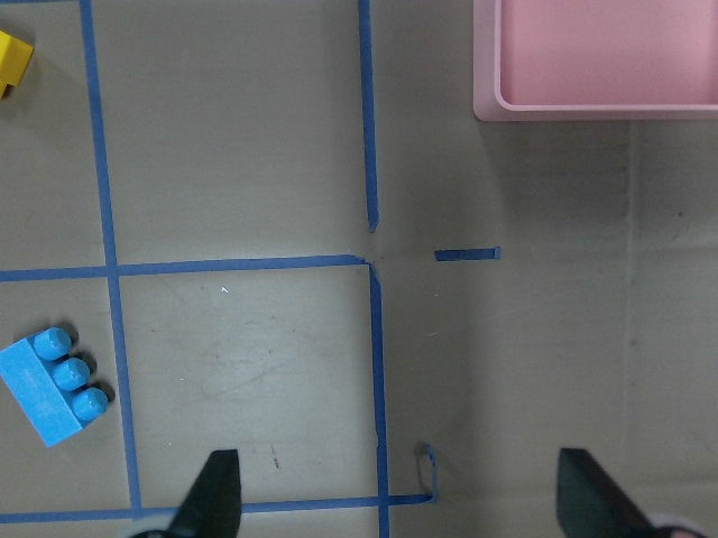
camera to pixel x=312, y=71 distance pls
In centimeters, please.
Answer:
45.7
Can you estimate how far pixel x=154, y=123 is from pixel x=616, y=319 (centimeters)?
Answer:
46.1
What's the z-distance of pixel x=154, y=123 from the camera (centimeters)?
Answer:
45.9
Depth estimate for pixel x=481, y=111, please. In centimeters, please.
Answer:
43.3
camera to pixel x=371, y=159 distance pls
In centimeters, please.
Answer:
46.8
